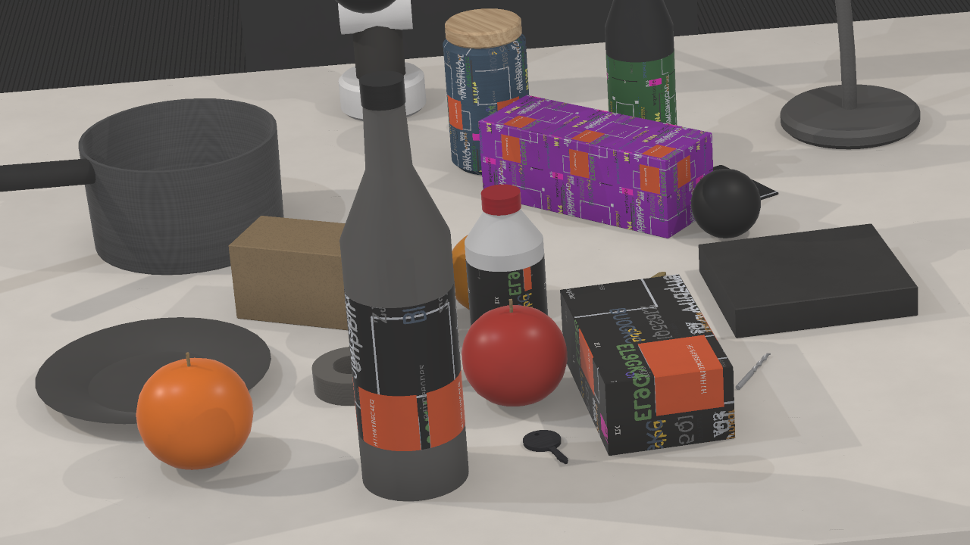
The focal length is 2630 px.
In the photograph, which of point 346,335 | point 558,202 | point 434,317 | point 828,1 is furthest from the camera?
point 828,1

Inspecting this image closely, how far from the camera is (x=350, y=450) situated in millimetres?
1914

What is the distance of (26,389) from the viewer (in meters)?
2.040

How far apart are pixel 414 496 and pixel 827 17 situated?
3.797m

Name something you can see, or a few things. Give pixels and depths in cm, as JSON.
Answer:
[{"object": "ball", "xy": [725, 203], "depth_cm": 217.8}]

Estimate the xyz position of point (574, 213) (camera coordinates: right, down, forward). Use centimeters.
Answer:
(7.8, -5.1, 227.3)

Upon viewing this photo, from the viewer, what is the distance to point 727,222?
85.93 inches

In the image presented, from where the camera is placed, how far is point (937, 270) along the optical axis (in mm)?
2129

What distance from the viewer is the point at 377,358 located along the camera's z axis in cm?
179.8

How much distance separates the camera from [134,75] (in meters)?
5.443

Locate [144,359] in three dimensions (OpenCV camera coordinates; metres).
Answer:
(-0.267, 0.069, 2.064)

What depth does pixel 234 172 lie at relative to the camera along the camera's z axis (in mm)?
2198

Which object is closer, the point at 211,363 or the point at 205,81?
the point at 211,363

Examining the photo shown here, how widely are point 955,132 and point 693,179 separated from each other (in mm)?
303

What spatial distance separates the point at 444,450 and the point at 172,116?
2.024 ft

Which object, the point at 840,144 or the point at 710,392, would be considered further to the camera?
the point at 840,144

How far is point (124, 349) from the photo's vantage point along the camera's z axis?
2075mm

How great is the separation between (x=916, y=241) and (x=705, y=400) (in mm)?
386
